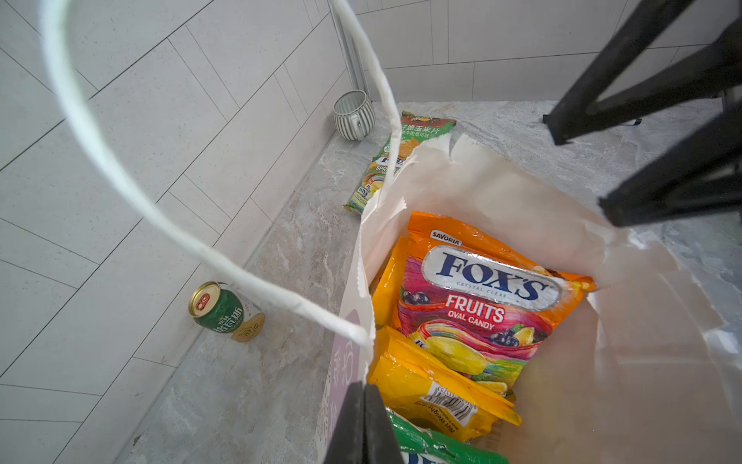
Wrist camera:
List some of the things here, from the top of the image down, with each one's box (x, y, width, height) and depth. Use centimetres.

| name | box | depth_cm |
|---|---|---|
| striped ceramic cup | [334, 90, 41, 50] | 61.9 |
| green snack bag | [345, 111, 111, 103] | 61.3 |
| orange candy bag | [390, 212, 204, 182] | 23.5 |
| green can | [188, 281, 77, 61] | 38.2 |
| yellow candy bag | [368, 327, 153, 114] | 22.8 |

